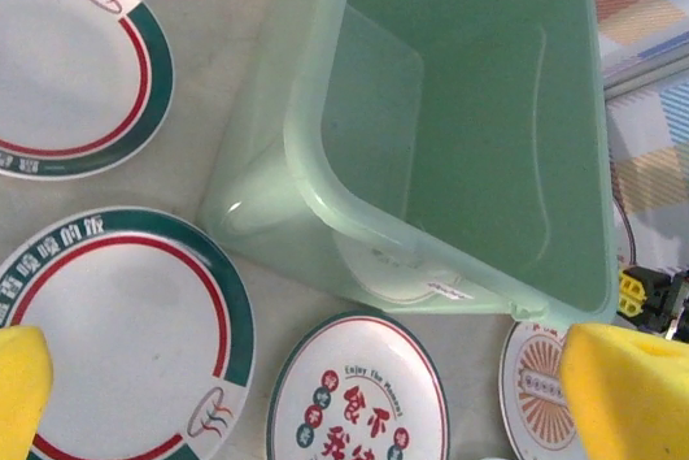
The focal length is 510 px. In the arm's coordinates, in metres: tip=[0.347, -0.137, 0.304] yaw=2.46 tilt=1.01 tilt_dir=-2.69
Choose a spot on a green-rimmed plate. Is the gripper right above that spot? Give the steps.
Green-rimmed plate: pixel (31, 63)
Where the gripper would land: (44, 377)
Error right in the picture ≈ -0.046 m
Error up in the picture ≈ 0.205 m
Picture right, in the arm's axes = (cos(yaw), sin(yaw)) = (cos(2.46), sin(2.46)) = (-0.777, 0.630)
Picture up, in the arm's axes = (-sin(yaw), cos(yaw)) = (-0.630, -0.777)
Move = error right × picture right + error up × picture up = -0.046 × (-0.777, 0.630) + 0.205 × (-0.630, -0.777) = (-0.093, -0.188) m
Goal = tip + move = (0.347, -0.137) + (-0.093, -0.188) = (0.254, -0.325) m
Distance to move = √((-0.093)² + (-0.188)²) = 0.210 m
Lined up (within 0.02 m)? 0.210 ≥ 0.02, so no
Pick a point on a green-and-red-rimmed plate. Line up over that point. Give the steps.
Green-and-red-rimmed plate: pixel (357, 400)
Where the gripper would land: (44, 377)
Error right in the picture ≈ 0.238 m
Error up in the picture ≈ -0.017 m
Picture right, in the arm's axes = (cos(yaw), sin(yaw)) = (cos(2.46), sin(2.46)) = (-0.777, 0.630)
Picture up, in the arm's axes = (-sin(yaw), cos(yaw)) = (-0.630, -0.777)
Move = error right × picture right + error up × picture up = 0.238 × (-0.777, 0.630) + (-0.017) × (-0.630, -0.777) = (-0.174, 0.163) m
Goal = tip + move = (0.347, -0.137) + (-0.174, 0.163) = (0.173, 0.026) m
Distance to move = √((-0.174)² + 0.163²) = 0.238 m
Already lined up (within 0.02 m)? 0.238 ≥ 0.02, so no
